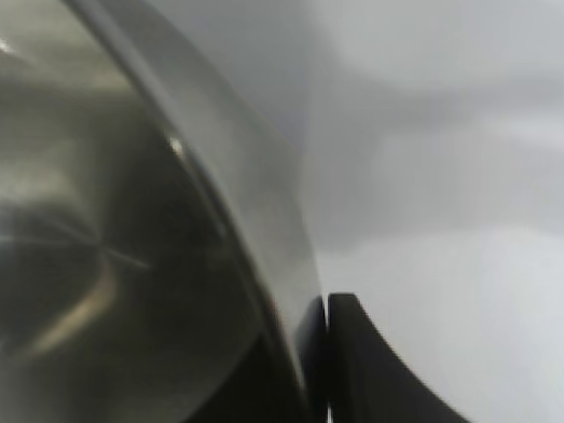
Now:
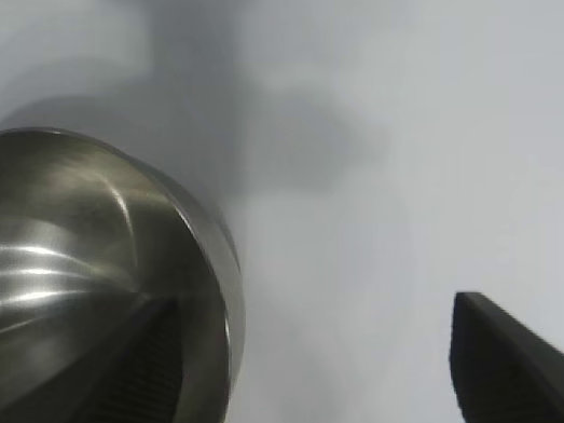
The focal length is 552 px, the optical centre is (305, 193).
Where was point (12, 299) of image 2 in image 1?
out of view
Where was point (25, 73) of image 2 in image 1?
out of view
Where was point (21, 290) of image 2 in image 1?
out of view
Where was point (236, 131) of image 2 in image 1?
out of view
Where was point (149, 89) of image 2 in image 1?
out of view
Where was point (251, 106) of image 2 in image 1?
out of view
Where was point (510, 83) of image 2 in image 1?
out of view
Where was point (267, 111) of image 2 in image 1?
out of view
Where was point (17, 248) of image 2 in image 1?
out of view
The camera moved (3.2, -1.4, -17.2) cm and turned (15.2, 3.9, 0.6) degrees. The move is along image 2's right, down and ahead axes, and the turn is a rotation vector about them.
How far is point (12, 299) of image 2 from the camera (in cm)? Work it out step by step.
Match in image 1: out of view, so can't triangulate
Estimated depth: about 33.6 cm
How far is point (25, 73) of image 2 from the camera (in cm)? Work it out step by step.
Match in image 1: out of view, so can't triangulate
Estimated depth: about 37.2 cm
